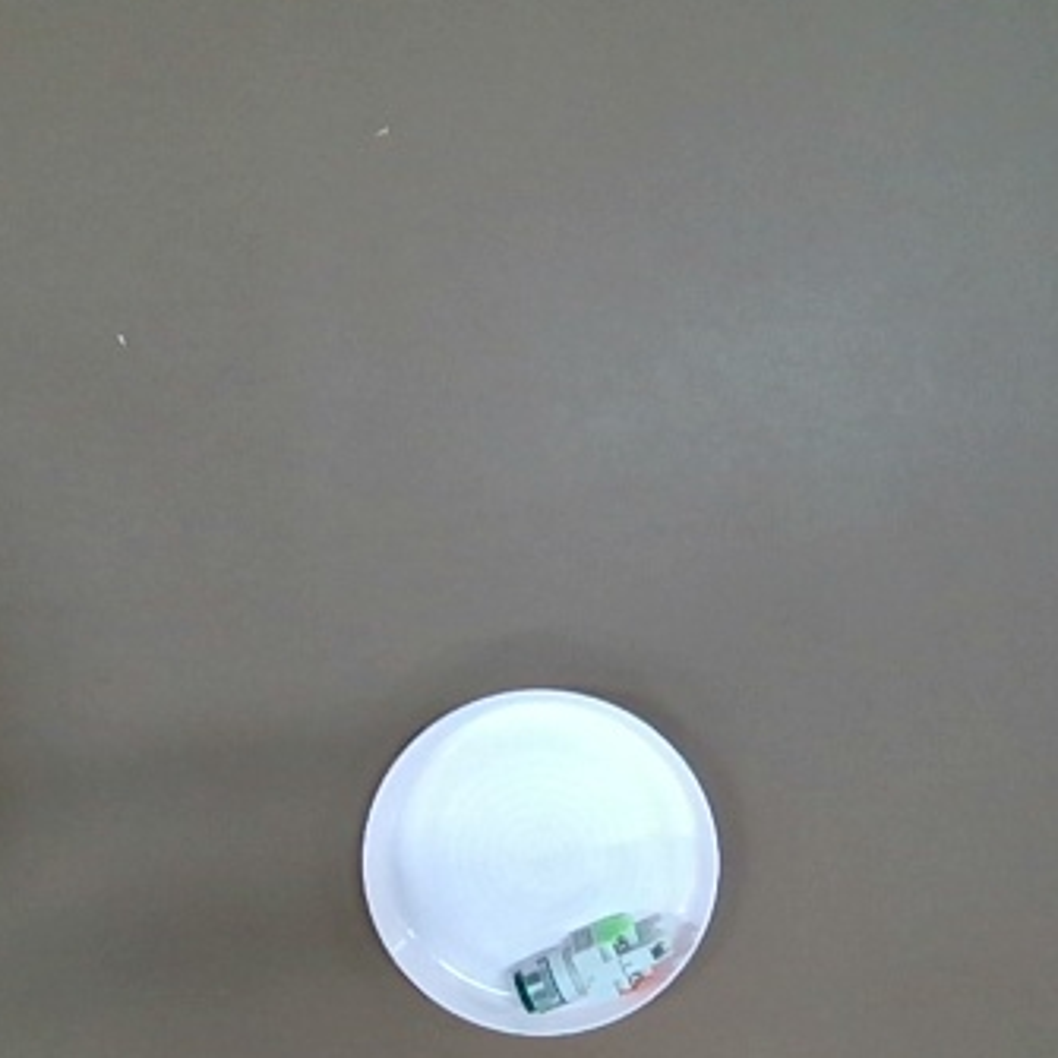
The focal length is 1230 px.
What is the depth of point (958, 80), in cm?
59.2
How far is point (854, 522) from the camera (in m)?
0.62
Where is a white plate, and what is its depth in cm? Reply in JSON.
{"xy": [503, 829], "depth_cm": 64.2}
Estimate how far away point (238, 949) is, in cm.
66.0
